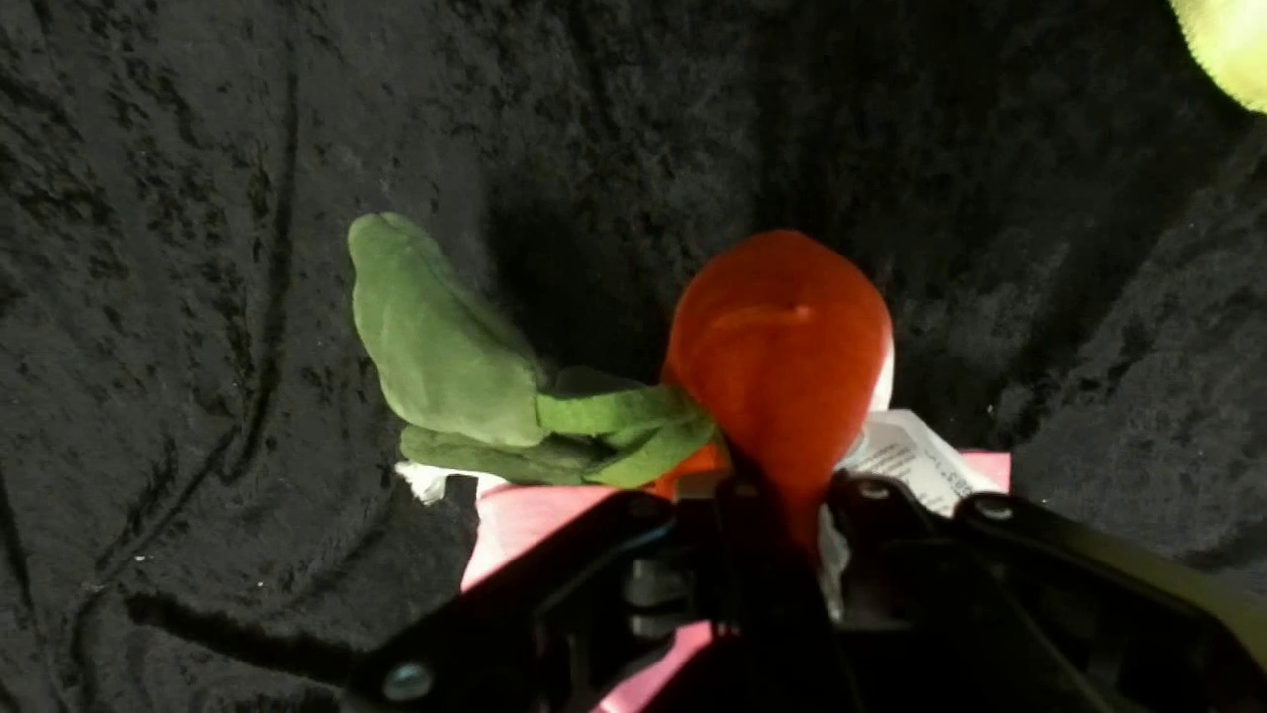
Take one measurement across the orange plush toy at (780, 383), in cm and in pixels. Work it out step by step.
Real size ≈ 5.2 cm
Edge pixels: (669, 341), (865, 416)
Apparent size = √((865 − 669)² + (416 − 341)²) = 210 px
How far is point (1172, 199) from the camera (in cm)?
23.7
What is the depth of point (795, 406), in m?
0.157
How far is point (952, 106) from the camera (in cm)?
23.7
